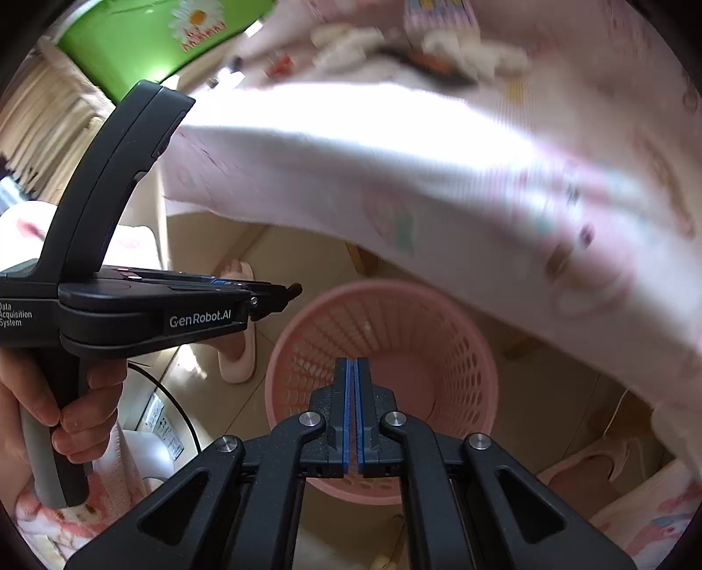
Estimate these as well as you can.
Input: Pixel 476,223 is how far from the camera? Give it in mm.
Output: 84
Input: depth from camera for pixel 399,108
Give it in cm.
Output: 9.8
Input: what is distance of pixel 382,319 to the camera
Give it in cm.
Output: 38.1
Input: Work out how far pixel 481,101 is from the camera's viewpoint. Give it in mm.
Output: 93
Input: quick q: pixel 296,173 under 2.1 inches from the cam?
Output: no
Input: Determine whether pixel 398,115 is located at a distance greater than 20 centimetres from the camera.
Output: no
